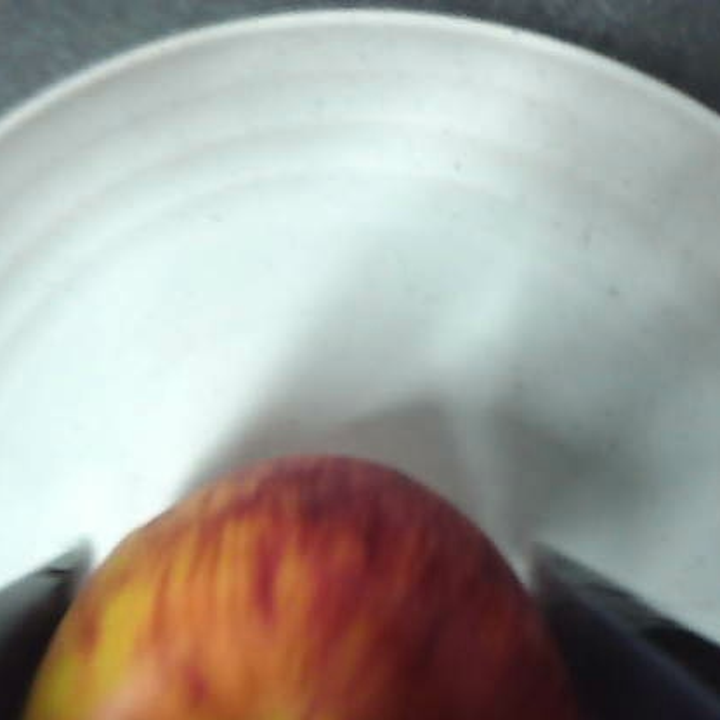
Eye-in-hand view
Must the end effector translate rightward to align with the plate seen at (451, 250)? (yes/no)
=> yes
